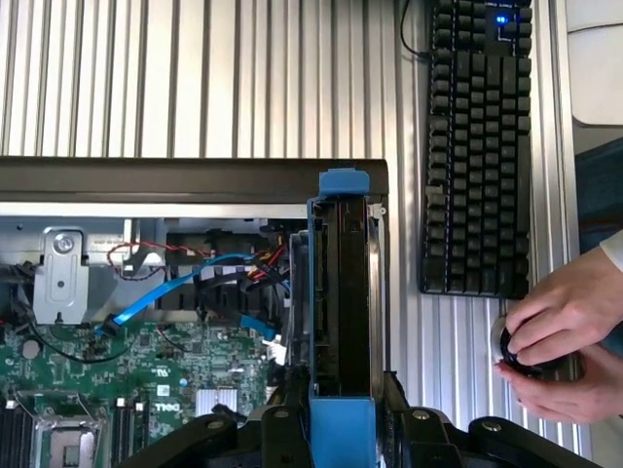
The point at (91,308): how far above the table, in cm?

approximately 9.6 centimetres

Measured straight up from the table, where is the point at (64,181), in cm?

approximately 17.2 centimetres

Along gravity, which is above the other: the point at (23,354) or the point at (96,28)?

the point at (23,354)

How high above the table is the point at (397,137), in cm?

approximately 0.0 centimetres

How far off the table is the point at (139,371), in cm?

approximately 2.2 centimetres

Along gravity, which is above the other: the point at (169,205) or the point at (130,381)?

the point at (169,205)

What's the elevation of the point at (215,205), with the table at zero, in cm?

approximately 17.2 centimetres

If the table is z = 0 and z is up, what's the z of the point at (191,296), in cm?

approximately 9.7 centimetres

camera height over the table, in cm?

approximately 46.0 centimetres

